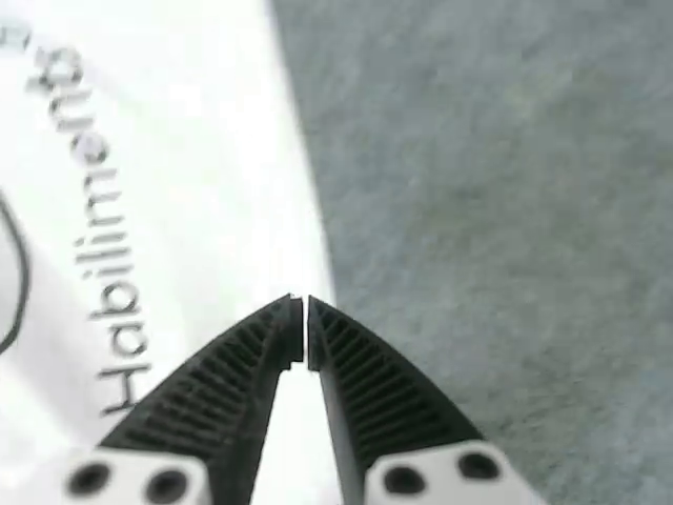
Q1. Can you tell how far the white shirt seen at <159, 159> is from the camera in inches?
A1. 7.0 inches

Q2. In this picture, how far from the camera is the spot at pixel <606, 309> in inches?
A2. 8.1 inches

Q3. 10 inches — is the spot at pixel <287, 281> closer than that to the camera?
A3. Yes

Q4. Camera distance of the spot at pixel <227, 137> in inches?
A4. 7.0 inches

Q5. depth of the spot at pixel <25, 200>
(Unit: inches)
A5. 6.8 inches

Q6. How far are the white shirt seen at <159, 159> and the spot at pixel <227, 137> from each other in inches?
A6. 1.0 inches

